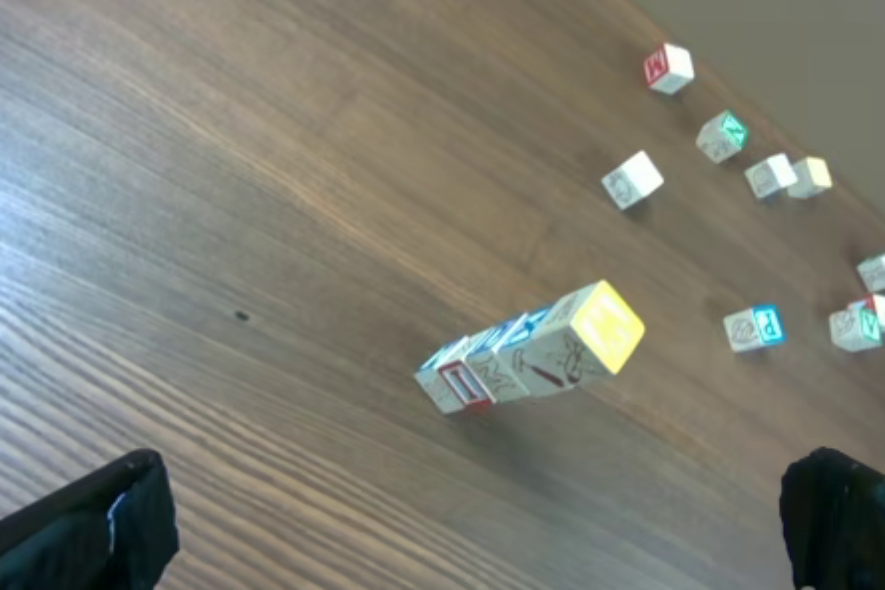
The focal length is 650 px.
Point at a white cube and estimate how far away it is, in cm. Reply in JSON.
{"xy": [632, 182], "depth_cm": 49.2}
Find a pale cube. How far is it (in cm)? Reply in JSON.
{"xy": [884, 274], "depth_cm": 63.8}
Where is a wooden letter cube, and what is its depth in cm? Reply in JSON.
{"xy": [724, 134], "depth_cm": 57.6}
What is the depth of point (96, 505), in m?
0.08
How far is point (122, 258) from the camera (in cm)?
32.3
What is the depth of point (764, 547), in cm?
46.8
